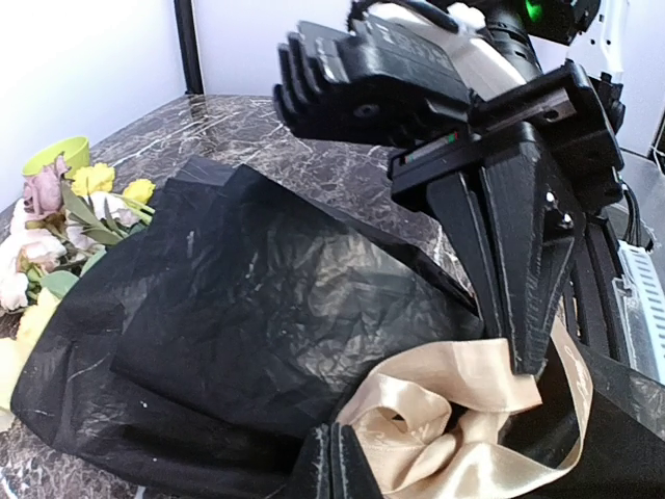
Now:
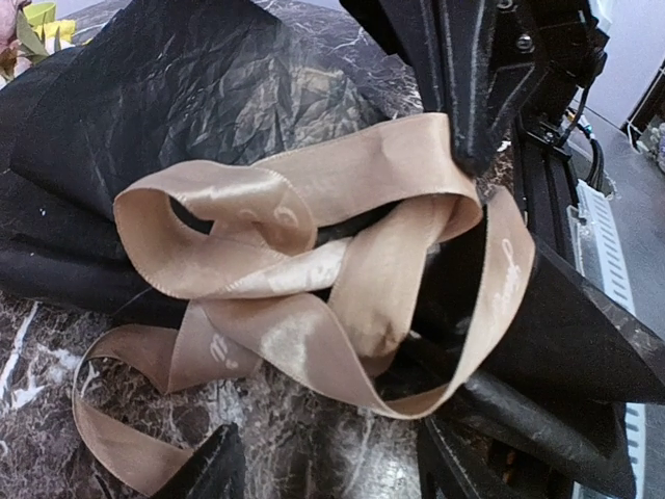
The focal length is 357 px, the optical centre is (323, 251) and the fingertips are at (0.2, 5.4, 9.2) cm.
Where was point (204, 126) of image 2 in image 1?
[300, 340]
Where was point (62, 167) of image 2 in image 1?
[169, 376]
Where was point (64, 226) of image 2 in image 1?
[168, 416]
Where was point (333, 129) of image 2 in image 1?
[410, 323]
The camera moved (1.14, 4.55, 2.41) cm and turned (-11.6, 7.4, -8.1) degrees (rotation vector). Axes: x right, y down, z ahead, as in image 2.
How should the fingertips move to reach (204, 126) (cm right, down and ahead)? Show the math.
In image 1: (300, 340)
Lens distortion: too large to triangulate
Estimated depth ≈ 11.1 cm
Right of the camera ≈ -4.0 cm
Down from the camera ≈ -4.2 cm
From the fingertips = (right, down, depth) - fingertips = (-4.0, -4.2, 11.1) - (0.2, 5.4, 9.2) = (-4.2, -9.6, 1.9) cm
Between the fingers? no
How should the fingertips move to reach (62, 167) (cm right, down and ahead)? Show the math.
In image 1: (169, 376)
Lens distortion: too large to triangulate
Estimated depth ≈ 10.4 cm
Right of the camera ≈ -9.5 cm
Down from the camera ≈ -3.0 cm
From the fingertips = (right, down, depth) - fingertips = (-9.5, -3.0, 10.4) - (0.2, 5.4, 9.2) = (-9.7, -8.4, 1.2) cm
Between the fingers? no
